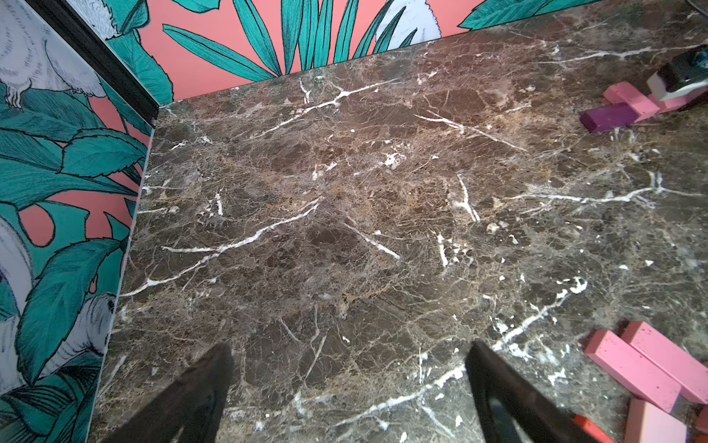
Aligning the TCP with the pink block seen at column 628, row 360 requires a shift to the right.
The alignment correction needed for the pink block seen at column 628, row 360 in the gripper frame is 26.0 centimetres right and 12.9 centimetres down.
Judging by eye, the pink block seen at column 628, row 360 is 23.0 centimetres from the camera.
